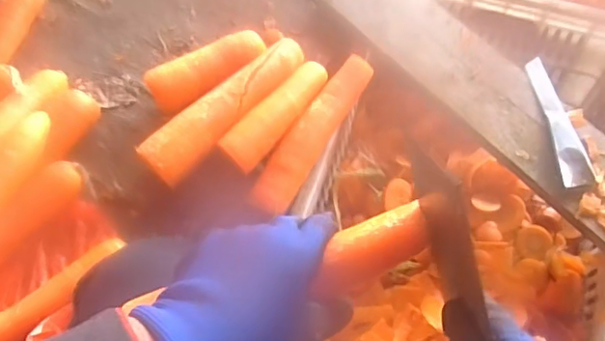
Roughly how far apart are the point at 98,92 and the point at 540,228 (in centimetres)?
54.2

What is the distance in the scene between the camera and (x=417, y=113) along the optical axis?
74.3cm

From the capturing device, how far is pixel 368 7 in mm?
678

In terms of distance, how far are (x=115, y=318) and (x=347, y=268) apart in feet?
0.457

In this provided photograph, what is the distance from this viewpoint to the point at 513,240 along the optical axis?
61.1cm

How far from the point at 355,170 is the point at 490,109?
190mm

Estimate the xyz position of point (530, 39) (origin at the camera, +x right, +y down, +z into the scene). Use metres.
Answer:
(0.318, -0.183, 0.723)

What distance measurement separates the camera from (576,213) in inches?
20.92

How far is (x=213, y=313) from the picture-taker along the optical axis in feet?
1.035

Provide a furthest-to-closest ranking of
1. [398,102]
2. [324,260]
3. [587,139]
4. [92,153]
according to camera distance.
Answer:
1. [398,102]
2. [92,153]
3. [587,139]
4. [324,260]

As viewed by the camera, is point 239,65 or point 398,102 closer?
point 239,65

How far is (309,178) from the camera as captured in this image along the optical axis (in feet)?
1.966

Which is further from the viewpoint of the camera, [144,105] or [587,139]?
[144,105]

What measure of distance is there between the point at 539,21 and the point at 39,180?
0.627m

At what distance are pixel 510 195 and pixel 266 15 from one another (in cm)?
37.9

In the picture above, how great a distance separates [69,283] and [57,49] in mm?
307

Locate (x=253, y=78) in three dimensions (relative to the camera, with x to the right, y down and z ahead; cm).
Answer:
(-5.1, -10.0, 59.8)

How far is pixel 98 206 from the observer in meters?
0.590

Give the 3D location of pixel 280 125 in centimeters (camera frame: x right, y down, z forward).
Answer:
(-2.2, -4.9, 58.7)

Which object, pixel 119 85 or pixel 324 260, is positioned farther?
pixel 119 85

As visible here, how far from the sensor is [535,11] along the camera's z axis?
2.253 feet

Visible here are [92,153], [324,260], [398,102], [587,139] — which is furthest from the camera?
[398,102]

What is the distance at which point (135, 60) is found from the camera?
26.63 inches
